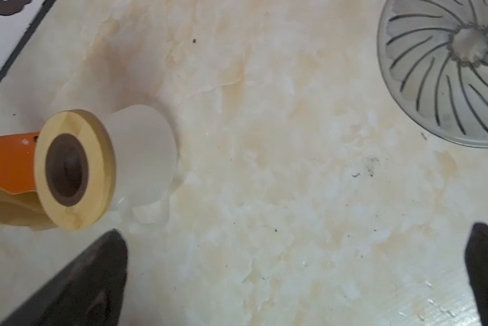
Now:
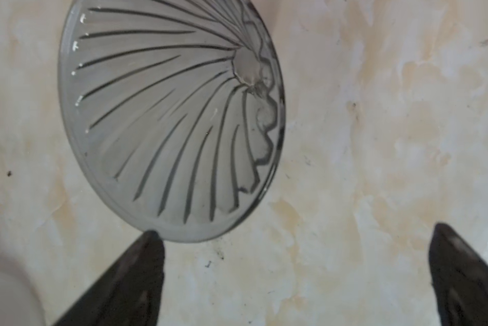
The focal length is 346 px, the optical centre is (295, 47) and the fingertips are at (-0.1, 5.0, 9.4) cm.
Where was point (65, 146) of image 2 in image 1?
[259, 40]
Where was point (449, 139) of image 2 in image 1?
out of view
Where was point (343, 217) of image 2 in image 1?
out of view
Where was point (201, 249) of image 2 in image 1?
[355, 161]
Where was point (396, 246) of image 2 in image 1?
out of view
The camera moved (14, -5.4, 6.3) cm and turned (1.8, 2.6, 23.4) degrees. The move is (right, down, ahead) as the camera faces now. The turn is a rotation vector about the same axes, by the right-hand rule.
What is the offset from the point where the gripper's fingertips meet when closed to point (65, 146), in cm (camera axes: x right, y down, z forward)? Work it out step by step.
In image 1: (259, 40)
Lens distortion: small
Without the rotation = (259, 40) rotated by (-1.8, -2.6, -23.4) degrees = (246, 69)
Shift in x = 246 − 65 = 181 px
Pixels from centre = 246 − 295 = -49 px
Depth = (focal length × move right − pixels from centre × move ahead) / shift = (346 × 14 − (-49) × 6.3) / 181 = (4844 − (-308.7)) / 181 = 5152.7 / 181 = 28.5 cm
Right of the camera ≈ -19.0 cm
Down from the camera ≈ 7.6 cm
Offset = (right, down, depth) − fingertips = (-19.0, 7.6, 28.5) − (-0.1, 5.0, 9.4) = (-18.9, 2.6, 19.1) cm
Between the fingers? no
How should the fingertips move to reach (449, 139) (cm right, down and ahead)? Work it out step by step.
In image 1: out of view, so can't triangulate
Depth ≈ 17.8 cm
Right of the camera ≈ 8.0 cm
Down from the camera ≈ 4.4 cm
Offset = (right, down, depth) − fingertips = (8.0, 4.4, 17.8) − (-0.1, 5.0, 9.4) = (8.1, -0.6, 8.4) cm
Between the fingers? no
